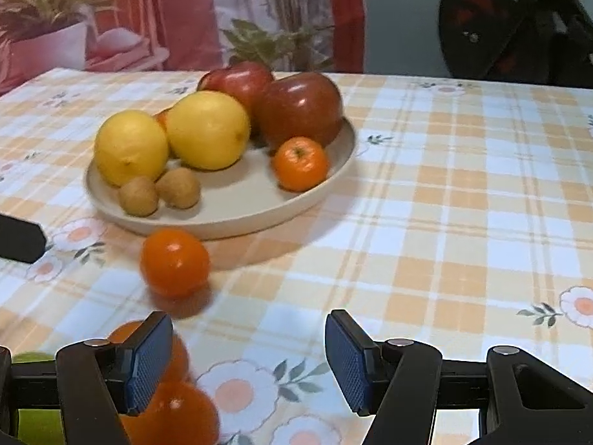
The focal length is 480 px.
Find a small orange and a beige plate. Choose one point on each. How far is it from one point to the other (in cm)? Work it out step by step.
Small orange: pixel (300, 159), depth ≈ 30.3 cm
Beige plate: pixel (250, 191), depth ≈ 32.7 cm
Gap in the image plane ≈ 3.7 cm
Depth gap = 32.7 − 30.3 = 2.4 cm
Total distance = √(gap in the image plane² + depth gap²) = √(3.7² + 2.4²) = 4.4 cm
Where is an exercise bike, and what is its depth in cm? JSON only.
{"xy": [512, 19], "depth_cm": 108.3}
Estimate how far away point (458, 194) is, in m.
0.29
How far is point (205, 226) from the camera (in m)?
0.26
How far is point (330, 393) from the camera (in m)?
0.19
